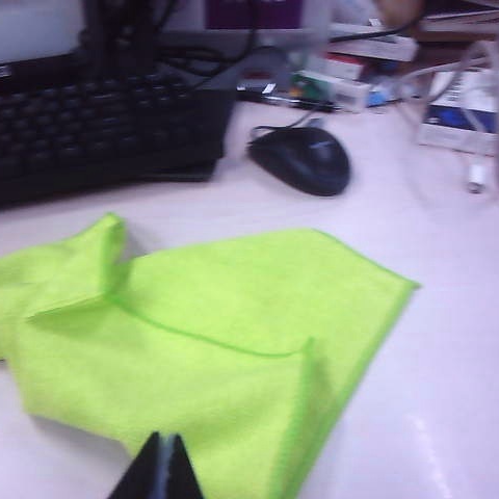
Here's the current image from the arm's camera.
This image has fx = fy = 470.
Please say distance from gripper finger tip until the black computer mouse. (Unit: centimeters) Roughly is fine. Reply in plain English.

About 33 centimeters from the black computer mouse.

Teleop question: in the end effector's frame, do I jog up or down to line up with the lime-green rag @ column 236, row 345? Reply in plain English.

Go down.

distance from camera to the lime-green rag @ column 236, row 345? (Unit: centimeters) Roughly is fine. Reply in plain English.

Looks like 26 centimeters.

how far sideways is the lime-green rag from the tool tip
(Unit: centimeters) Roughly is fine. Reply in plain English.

Close to 2 centimeters right.

